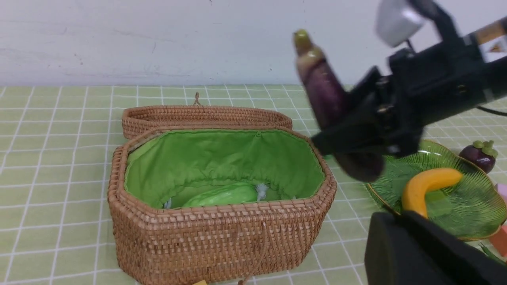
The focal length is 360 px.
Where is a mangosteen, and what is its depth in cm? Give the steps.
Location: (479, 153)
Opposite edges: (474, 164), (488, 141)
Size in pixels = sqrt((488 - 474)^2 + (164 - 141)^2) = 27 px
Physical size ≈ 4.9 cm
Distance from the camera = focal length * physical size / size in pixels = 360 * 4.9 / 27 = 65.3 cm
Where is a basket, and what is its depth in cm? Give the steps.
Location: (214, 244)
Opposite edges: (109, 206), (331, 203)
Size in pixels = sqrt((331 - 109)^2 + (206 - 203)^2) = 222 px
Physical size ≈ 24.7 cm
Distance from the camera = focal length * physical size / size in pixels = 360 * 24.7 / 222 = 40.1 cm
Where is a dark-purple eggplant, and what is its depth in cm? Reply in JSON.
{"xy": [361, 165], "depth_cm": 35.5}
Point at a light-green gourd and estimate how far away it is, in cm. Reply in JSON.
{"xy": [236, 193], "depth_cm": 51.4}
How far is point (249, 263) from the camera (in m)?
0.433
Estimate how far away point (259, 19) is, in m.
0.752
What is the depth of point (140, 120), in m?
0.577
